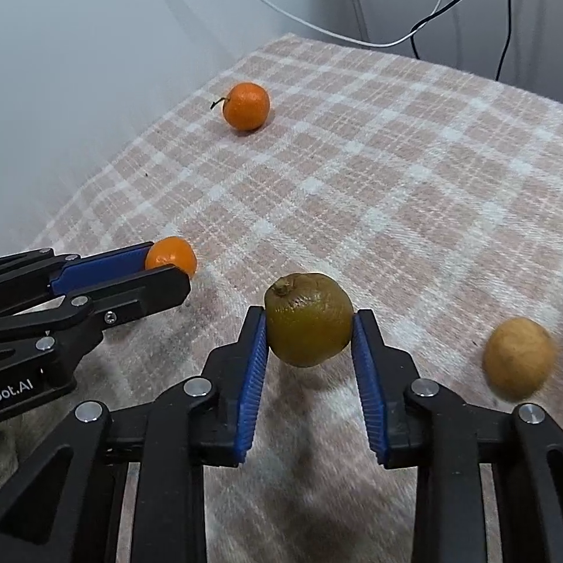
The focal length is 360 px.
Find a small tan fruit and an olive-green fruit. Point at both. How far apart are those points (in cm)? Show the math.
Small tan fruit: at (519, 356), depth ≈ 10.2 cm
Olive-green fruit: at (309, 315), depth ≈ 10.9 cm
Difference across the image ≈ 7.3 cm
Depth difference = 10.9 - 10.2 = 0.7 cm
Distance = √(difference across the image² + depth difference²) = √(7.3² + 0.7²) = 7.3 cm
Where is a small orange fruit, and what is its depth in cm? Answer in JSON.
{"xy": [171, 255], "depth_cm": 16.0}
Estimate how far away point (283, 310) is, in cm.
11.1
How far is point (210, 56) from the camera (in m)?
0.349
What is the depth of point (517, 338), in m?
0.105
